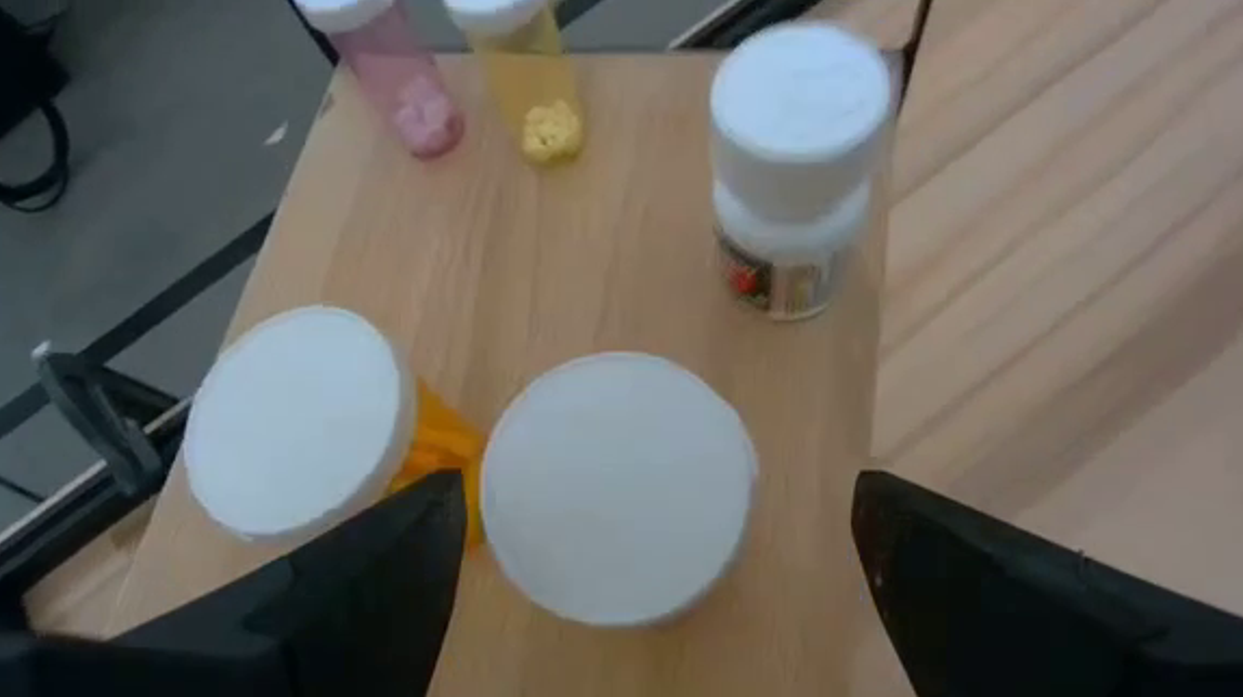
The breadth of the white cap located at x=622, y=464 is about 1.7 in.
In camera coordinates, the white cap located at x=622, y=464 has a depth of 4.3 in.
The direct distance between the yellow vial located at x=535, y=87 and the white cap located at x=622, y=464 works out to 5.3 in.
